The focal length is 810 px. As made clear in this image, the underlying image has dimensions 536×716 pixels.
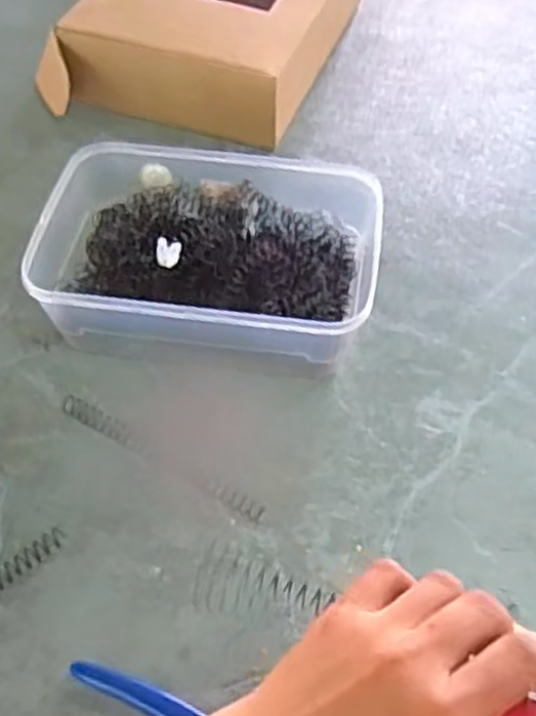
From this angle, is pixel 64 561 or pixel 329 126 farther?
pixel 329 126

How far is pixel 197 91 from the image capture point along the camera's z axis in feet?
2.248

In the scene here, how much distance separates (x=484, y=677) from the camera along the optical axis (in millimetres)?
268

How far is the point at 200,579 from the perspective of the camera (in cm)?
47.6

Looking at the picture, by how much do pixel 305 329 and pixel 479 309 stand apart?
153 mm

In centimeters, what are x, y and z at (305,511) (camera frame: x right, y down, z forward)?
(2.4, 9.6, 50.0)

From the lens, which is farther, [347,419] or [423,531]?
[347,419]

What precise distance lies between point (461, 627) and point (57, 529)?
0.937 feet

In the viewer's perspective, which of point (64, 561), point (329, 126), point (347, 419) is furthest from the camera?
point (329, 126)

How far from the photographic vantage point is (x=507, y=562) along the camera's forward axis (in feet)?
1.564

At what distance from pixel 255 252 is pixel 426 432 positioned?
0.171 meters

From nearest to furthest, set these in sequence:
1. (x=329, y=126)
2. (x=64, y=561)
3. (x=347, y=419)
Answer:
(x=64, y=561), (x=347, y=419), (x=329, y=126)

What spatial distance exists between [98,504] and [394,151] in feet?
1.372

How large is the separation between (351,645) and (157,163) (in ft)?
1.431

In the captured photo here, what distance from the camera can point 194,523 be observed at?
49.8 cm

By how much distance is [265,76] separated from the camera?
67.3 centimetres

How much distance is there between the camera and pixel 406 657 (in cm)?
27.6

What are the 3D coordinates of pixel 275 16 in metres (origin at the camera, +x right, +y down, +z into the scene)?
(0.007, -0.303, 0.725)

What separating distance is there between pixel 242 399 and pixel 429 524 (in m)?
0.150

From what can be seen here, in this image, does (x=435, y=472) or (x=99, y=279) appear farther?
(x=99, y=279)

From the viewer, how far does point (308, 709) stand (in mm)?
277

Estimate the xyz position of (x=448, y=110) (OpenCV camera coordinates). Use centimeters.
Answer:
(17.3, -23.5, 76.7)

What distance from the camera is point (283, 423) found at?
536 mm
